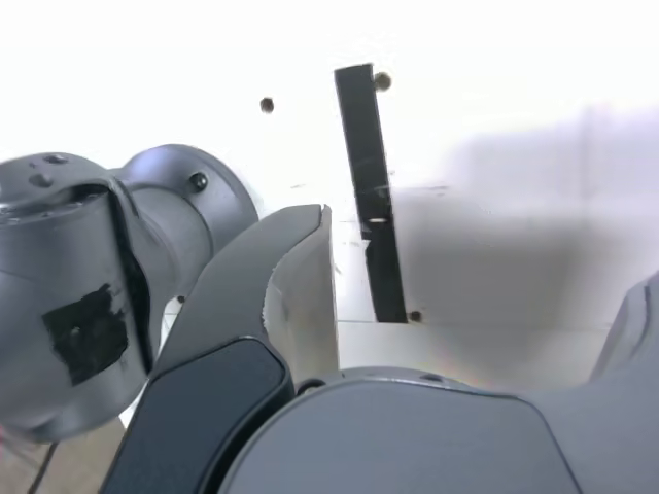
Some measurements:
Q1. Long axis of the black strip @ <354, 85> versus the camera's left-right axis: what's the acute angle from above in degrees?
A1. 79

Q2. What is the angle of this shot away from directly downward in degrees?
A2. 30

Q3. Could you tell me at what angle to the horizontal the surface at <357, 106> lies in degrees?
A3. 0

